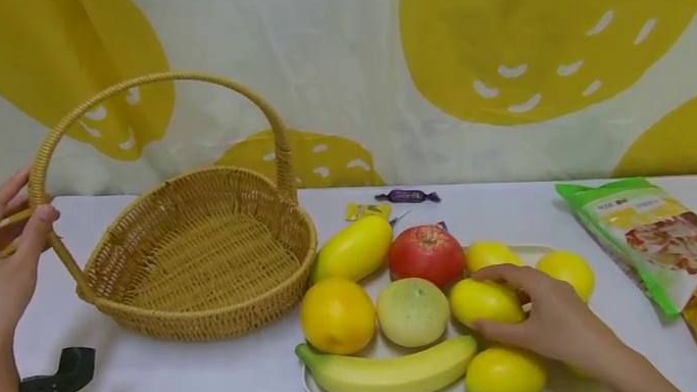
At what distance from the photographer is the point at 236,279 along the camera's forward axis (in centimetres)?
57.1

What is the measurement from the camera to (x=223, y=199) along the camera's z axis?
0.645 metres

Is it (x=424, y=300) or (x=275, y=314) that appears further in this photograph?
(x=275, y=314)

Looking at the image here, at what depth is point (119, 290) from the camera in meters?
0.551

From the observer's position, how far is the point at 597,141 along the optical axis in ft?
2.234

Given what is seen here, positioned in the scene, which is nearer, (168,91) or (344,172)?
(168,91)

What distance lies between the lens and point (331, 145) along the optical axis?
2.137 ft

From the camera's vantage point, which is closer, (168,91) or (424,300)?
(424,300)

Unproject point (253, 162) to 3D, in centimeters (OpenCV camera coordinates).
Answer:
(-13.4, -5.2, 66.1)

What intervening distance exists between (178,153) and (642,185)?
2.013 feet

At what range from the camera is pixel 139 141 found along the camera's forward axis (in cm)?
63.2

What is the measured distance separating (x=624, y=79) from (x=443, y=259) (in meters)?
0.341

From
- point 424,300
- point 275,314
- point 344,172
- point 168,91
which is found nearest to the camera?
point 424,300

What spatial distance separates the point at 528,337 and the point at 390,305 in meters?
0.124

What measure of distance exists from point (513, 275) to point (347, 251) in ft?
0.567

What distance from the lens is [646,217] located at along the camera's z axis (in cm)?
58.5

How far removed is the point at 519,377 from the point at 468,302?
8.6 centimetres

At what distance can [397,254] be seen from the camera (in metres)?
0.530

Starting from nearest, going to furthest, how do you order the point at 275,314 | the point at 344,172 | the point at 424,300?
the point at 424,300 < the point at 275,314 < the point at 344,172

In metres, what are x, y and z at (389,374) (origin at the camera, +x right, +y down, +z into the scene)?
(0.038, 0.188, 0.448)

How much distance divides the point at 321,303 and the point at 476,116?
34.3 centimetres

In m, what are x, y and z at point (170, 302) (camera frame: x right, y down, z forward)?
(-0.210, 0.139, 0.542)

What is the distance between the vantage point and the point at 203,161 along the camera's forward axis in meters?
0.659
